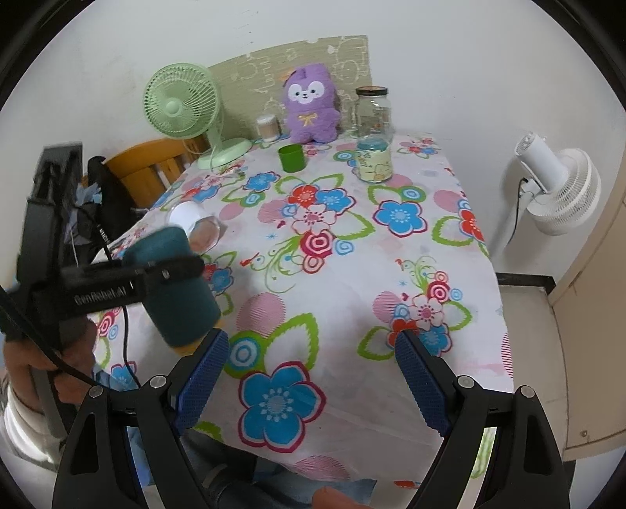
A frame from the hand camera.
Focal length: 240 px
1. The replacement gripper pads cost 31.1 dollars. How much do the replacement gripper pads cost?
31.1 dollars
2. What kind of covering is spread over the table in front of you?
A white floral tablecloth
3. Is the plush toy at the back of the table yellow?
No, the plush toy is purple.
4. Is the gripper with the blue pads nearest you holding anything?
No, its blue-padded jaws are open with nothing between them.
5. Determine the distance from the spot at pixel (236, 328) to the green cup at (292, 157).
approx 346 millimetres
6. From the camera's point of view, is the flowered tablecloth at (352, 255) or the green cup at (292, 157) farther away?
The green cup sits farther back.
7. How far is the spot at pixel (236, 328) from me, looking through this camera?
About 261 millimetres.
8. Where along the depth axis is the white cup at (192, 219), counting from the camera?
The camera is 317 millimetres from the white cup at (192, 219).
